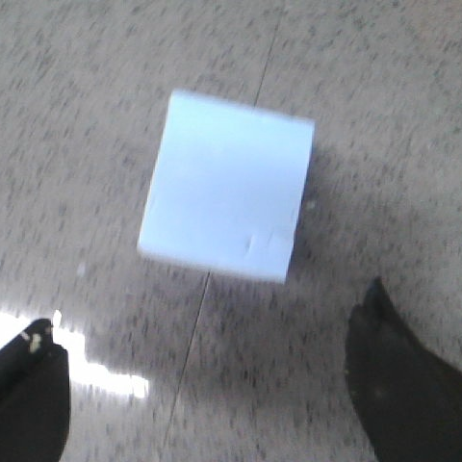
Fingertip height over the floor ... 0.121 m
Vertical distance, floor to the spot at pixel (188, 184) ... 0.059 m
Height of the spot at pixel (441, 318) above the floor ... 0.000 m
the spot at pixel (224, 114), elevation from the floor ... 0.059 m
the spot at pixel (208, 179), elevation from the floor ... 0.059 m
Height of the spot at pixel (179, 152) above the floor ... 0.059 m
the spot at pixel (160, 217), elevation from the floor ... 0.059 m
